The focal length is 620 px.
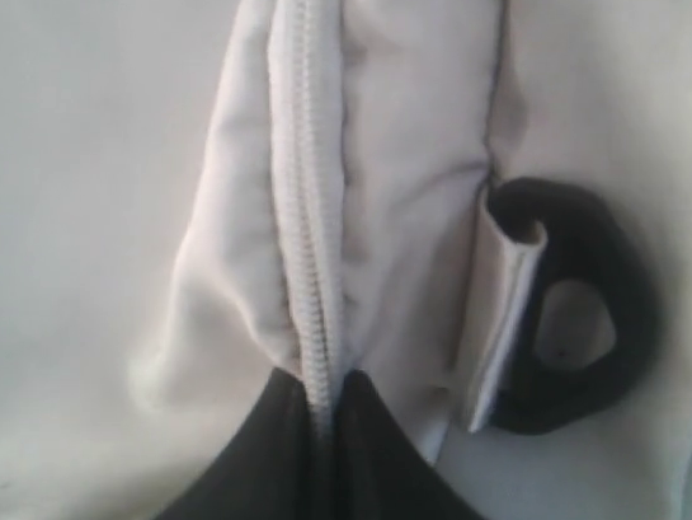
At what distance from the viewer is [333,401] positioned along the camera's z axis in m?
0.10

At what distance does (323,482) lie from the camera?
10.4 cm

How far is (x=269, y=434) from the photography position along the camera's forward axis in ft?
0.29

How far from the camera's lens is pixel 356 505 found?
2.96 inches

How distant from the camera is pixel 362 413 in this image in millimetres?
97

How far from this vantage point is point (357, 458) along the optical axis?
0.09 m

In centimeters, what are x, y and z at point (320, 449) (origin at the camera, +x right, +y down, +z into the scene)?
(-0.4, 3.2, 10.6)

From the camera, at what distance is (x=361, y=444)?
8.9 centimetres

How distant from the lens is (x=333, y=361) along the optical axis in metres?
0.11

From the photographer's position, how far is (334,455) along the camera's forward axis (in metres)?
0.10
